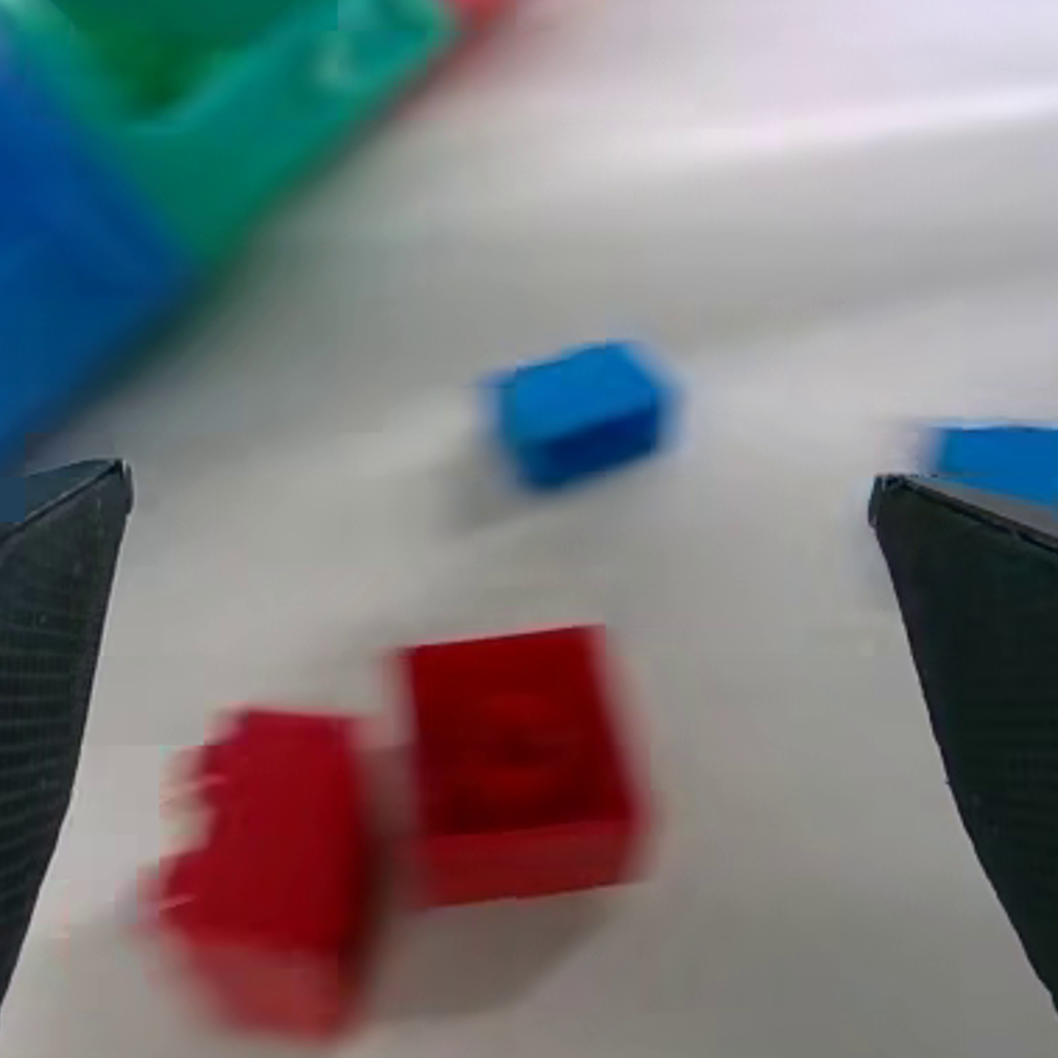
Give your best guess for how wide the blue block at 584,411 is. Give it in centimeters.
3 centimeters.
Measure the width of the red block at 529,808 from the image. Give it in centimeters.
3 centimeters.
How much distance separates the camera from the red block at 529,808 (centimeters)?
15 centimeters.
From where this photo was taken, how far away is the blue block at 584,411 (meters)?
0.22 meters.
